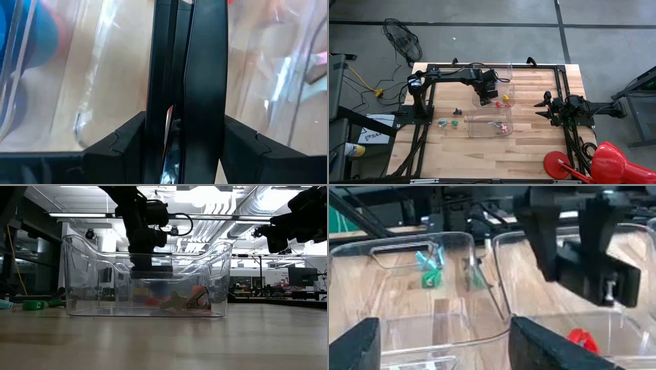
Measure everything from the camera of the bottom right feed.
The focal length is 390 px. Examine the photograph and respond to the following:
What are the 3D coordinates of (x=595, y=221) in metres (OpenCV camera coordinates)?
(0.087, -0.050, 0.369)

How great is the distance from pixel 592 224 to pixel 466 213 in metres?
0.38

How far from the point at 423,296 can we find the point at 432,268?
0.228ft

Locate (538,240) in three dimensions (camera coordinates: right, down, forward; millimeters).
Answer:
(41, -35, 382)

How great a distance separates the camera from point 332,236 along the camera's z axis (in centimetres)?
81.3

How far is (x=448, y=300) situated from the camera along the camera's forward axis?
532 millimetres

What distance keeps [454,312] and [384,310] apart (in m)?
0.10

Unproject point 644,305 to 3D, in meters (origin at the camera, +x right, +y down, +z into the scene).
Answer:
(0.173, 0.032, 0.506)

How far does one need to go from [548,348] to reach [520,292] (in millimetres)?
455

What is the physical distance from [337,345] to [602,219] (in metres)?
0.32

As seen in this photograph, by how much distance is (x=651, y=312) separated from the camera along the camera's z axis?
19.25 inches

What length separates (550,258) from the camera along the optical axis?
1.281 ft

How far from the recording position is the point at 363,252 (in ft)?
1.89

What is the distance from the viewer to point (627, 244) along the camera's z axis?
663 millimetres

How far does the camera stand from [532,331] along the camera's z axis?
0.328 feet

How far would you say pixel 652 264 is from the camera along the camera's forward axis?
1.544 ft

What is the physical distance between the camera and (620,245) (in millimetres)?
659

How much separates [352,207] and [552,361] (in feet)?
2.39
